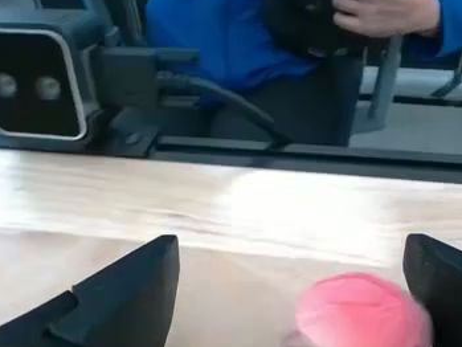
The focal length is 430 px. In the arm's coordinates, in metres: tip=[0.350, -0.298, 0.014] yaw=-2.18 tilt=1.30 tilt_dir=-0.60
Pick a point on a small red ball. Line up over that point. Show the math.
Small red ball: pixel (360, 330)
Where the gripper would land: (296, 297)
Error right in the picture: about 0.011 m
Error up in the picture: about -0.026 m
Picture right, in the arm's axes = (cos(yaw), sin(yaw)) = (cos(-2.18), sin(-2.18)) = (-0.572, -0.820)
Picture up, in the arm's axes = (-sin(yaw), cos(yaw)) = (0.820, -0.572)
Move = error right * picture right + error up * picture up = 0.011 * (-0.572, -0.820) + (-0.026) * (0.820, -0.572) = (-0.028, 0.006) m
New position = tip + move = (0.350, -0.298) + (-0.028, 0.006) = (0.322, -0.292) m
Length of the move = sqrt((-0.028)^2 + 0.006^2) = 0.029 m
Lined up before moving (within 0.02 m)? 0.029 >= 0.02, so no
